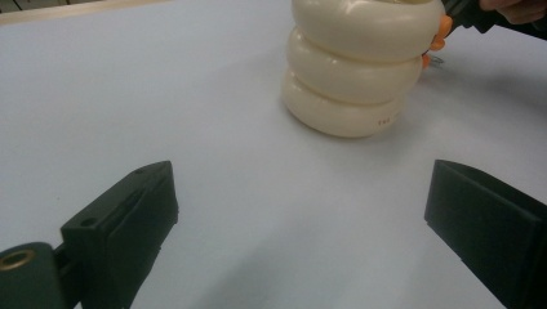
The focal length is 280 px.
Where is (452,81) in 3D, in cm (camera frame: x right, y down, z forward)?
(20.1, -8.2, 31.3)

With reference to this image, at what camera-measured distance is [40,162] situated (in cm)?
17.9

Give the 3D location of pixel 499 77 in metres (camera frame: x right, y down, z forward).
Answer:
(0.271, -0.092, 0.332)

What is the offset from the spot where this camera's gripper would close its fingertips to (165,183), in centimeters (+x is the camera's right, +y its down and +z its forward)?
(-4.2, 0.1, -2.9)

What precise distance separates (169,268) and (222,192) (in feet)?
0.17

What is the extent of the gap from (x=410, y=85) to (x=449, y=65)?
0.20m

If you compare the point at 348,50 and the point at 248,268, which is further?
the point at 348,50

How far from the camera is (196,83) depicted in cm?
25.8

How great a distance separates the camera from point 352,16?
6.33 inches

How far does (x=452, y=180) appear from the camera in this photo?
0.270 feet

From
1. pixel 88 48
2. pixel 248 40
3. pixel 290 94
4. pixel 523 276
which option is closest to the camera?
pixel 523 276

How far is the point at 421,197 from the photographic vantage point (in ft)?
0.62

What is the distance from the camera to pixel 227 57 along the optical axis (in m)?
0.30

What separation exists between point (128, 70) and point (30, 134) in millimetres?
99

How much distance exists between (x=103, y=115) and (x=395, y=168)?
22.6 centimetres

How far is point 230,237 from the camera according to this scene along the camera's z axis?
0.514ft

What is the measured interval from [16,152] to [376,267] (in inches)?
9.29

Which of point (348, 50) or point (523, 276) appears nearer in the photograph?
point (523, 276)

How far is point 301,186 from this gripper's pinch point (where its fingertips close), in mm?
75

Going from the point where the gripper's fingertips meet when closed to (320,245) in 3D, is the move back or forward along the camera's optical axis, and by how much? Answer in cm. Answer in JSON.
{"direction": "forward", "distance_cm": 4.5}

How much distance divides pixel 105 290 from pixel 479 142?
281mm

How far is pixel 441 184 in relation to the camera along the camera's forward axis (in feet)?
0.28

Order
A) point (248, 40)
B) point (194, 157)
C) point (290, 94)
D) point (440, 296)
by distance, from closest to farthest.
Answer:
point (440, 296) → point (194, 157) → point (290, 94) → point (248, 40)

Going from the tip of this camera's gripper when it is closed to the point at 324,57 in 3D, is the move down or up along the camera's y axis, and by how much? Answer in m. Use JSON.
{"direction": "up", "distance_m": 0.072}

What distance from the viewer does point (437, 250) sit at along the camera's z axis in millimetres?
163

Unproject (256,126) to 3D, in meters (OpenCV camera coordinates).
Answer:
(-0.014, -0.022, 0.224)

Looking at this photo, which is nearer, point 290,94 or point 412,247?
point 412,247
